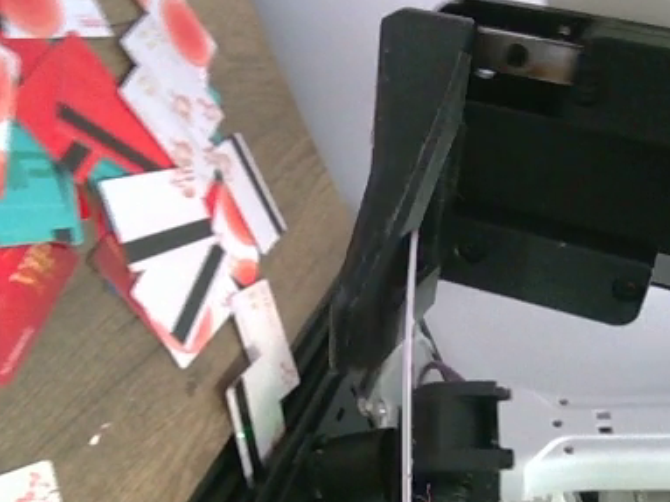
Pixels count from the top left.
what's the real distance the spot at pixel (182, 397) to the spot at pixel (174, 188)
Answer:
0.136 metres or so.
what depth is the spot at pixel (182, 397) at
Answer:
0.416 metres or so.
What's the depth of the spot at pixel (653, 123) in this frame?
Answer:
Somewhere near 0.140 metres.
Determine whether the spot at pixel (368, 268) or the spot at pixel (154, 168) is closer to the camera.
Answer:
The spot at pixel (368, 268).
